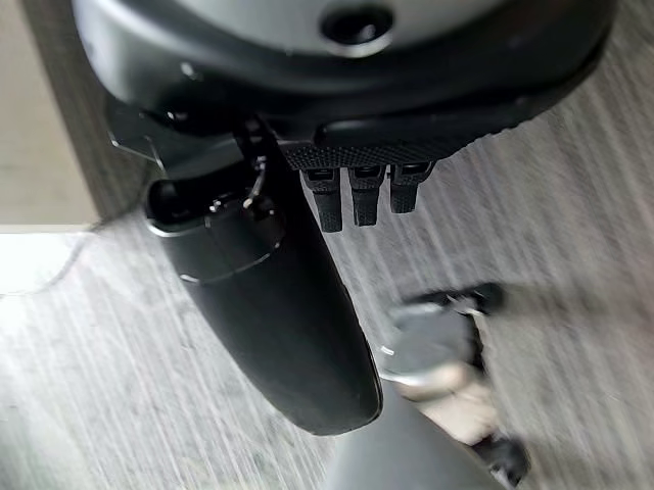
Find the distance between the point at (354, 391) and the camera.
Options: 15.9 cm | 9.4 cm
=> 9.4 cm
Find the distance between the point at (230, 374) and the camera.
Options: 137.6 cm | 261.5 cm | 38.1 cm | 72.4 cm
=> 72.4 cm
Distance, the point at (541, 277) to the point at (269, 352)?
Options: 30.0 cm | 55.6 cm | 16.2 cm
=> 55.6 cm
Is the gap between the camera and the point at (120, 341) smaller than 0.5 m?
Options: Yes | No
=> No
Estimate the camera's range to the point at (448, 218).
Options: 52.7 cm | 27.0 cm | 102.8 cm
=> 52.7 cm
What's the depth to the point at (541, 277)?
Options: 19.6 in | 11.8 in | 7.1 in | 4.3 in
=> 19.6 in
